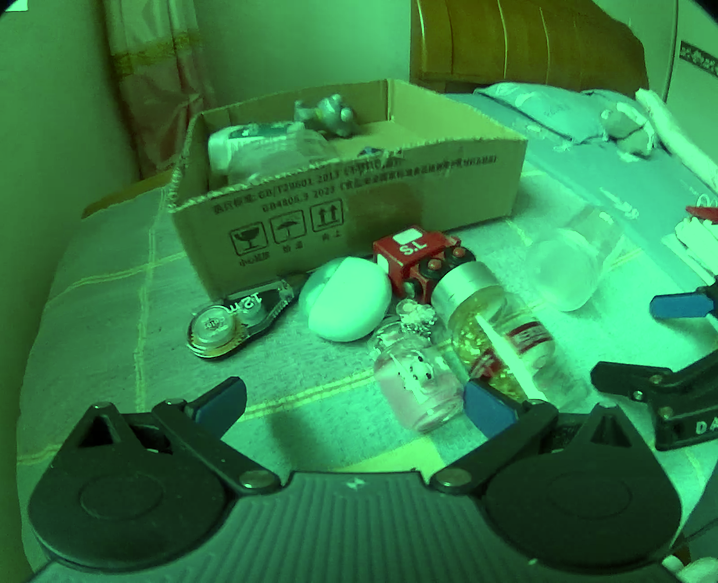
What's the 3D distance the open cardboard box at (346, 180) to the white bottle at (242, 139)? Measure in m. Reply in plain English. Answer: Approximately 0.143 meters.
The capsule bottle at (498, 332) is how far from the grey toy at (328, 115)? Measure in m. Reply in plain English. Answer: approx 0.306 meters
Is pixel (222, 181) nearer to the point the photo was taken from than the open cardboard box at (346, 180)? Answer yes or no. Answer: No
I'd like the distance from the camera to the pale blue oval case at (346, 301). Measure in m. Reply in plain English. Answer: Roughly 0.184 meters from the viewpoint.
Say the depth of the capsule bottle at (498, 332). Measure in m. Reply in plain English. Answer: It's roughly 0.144 meters from the lens.
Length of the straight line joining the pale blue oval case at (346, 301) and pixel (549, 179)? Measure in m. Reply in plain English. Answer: Around 0.316 meters.
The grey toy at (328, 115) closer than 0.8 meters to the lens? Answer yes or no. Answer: Yes
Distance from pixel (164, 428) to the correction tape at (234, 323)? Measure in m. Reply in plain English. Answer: Looks like 0.118 meters.
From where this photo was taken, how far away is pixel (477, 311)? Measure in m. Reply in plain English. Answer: Roughly 0.158 meters.
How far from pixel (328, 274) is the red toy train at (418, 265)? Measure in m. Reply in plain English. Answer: They're about 0.053 meters apart.
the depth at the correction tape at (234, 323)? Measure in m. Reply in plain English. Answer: About 0.190 meters.
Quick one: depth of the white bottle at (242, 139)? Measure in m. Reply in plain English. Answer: The camera is 0.262 meters from the white bottle at (242, 139).
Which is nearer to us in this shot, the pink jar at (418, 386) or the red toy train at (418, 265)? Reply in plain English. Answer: The nearer one is the pink jar.
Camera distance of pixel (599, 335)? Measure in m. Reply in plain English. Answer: It's about 0.185 meters away.
